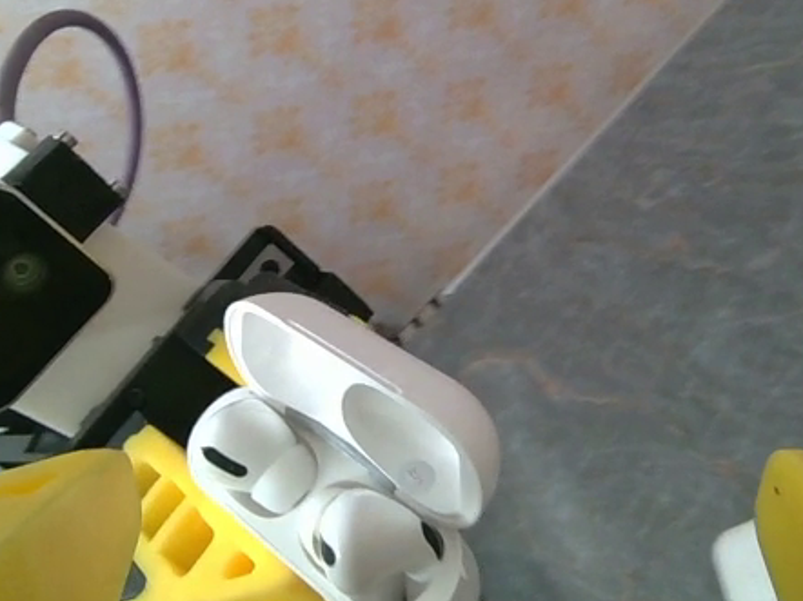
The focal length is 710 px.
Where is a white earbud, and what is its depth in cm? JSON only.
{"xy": [253, 456], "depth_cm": 12.1}
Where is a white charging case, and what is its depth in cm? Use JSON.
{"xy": [391, 425], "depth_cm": 11.3}
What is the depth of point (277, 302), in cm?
12.8
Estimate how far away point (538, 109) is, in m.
0.758
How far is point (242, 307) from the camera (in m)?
0.128
